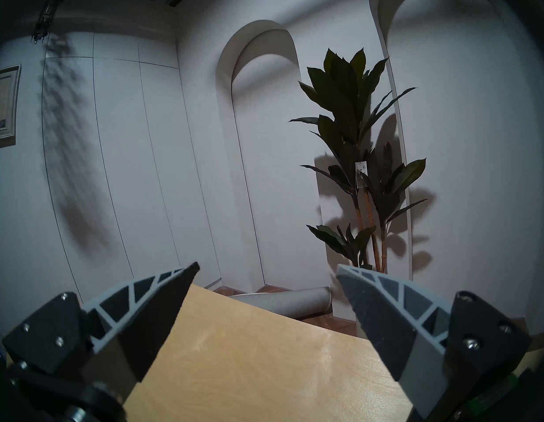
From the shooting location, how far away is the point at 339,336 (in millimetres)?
346

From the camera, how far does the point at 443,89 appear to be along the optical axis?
0.970m

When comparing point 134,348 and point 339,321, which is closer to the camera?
point 134,348

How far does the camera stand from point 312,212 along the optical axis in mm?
1642

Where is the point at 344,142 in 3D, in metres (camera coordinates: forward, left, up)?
(1.014, -0.351, 0.333)

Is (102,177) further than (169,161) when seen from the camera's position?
No

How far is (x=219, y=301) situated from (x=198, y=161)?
5.704ft

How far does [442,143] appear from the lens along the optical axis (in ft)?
3.428

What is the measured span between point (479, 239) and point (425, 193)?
408 mm

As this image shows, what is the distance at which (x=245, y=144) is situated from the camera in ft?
6.224

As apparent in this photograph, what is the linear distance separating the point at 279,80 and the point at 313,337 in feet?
5.583

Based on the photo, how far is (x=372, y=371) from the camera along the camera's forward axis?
0.265 metres

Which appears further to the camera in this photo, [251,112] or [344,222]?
[251,112]

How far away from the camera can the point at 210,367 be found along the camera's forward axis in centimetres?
32.6

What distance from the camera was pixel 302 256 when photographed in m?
1.789

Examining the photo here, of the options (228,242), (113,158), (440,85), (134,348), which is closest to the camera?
(134,348)

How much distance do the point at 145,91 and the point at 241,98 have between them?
823 mm

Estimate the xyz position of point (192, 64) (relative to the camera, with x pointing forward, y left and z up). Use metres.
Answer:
(1.778, 0.725, 1.336)

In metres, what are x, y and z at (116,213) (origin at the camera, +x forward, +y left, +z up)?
(1.487, 1.164, -0.019)

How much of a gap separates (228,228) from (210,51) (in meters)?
1.551

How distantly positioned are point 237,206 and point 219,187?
24.7 centimetres

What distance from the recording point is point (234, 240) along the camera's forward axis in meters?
1.985

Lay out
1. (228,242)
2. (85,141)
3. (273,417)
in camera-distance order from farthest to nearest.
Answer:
(228,242) → (85,141) → (273,417)
